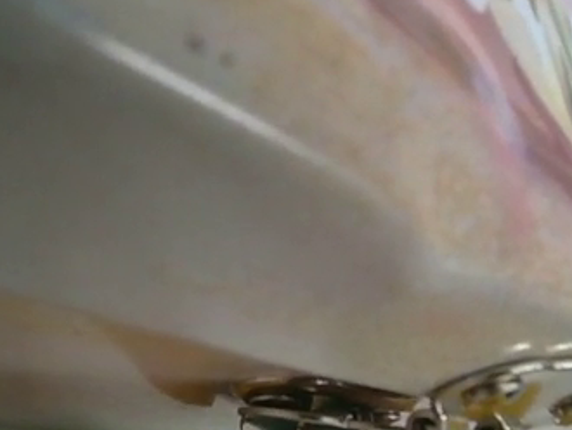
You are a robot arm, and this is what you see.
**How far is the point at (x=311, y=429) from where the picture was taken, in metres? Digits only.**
0.073

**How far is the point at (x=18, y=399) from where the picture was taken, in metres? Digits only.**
0.085

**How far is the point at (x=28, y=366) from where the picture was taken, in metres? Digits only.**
0.073

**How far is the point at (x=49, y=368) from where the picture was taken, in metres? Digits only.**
0.073

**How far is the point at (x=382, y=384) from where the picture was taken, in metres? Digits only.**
0.074

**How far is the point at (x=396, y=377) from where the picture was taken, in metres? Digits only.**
0.072

